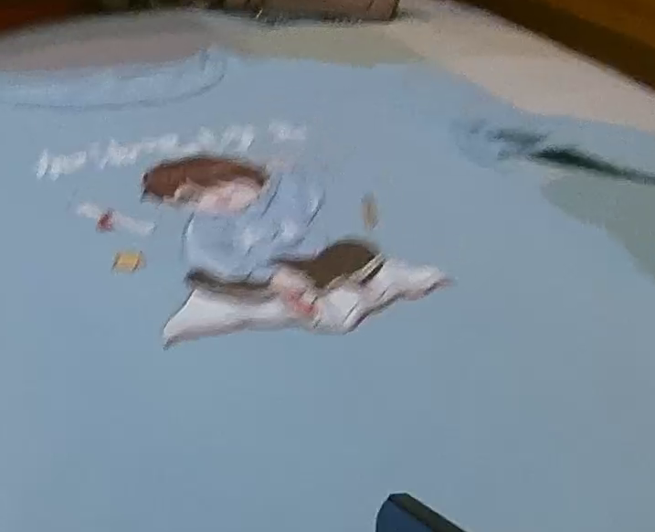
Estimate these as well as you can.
[request] How far off is point (7, 290) from whoever took this picture? I need it in millimetres.
[reply] 240 mm.
[request] I'm trying to figure out if point (438, 179) or the light-blue long-sleeved cotton shirt @ (132, 381) is closer to the camera. Which?
[reply] The light-blue long-sleeved cotton shirt @ (132, 381).
[request] Tell me how far into the scene point (495, 378) sits, measured from the camera. I need it in millimetres.
[reply] 240 mm.
[request] Quick one: depth of point (329, 528)? I need it in millimetres.
[reply] 174 mm.
[request] please estimate depth for point (312, 102)
I need it in millimetres.
[reply] 464 mm.
[request] Check: point (217, 484) nearer than 300 mm to camera? Yes or no?
[reply] Yes.
[request] Work out how far point (488, 297) is from the camera's viewpoint. I need it in millimetres.
[reply] 285 mm.
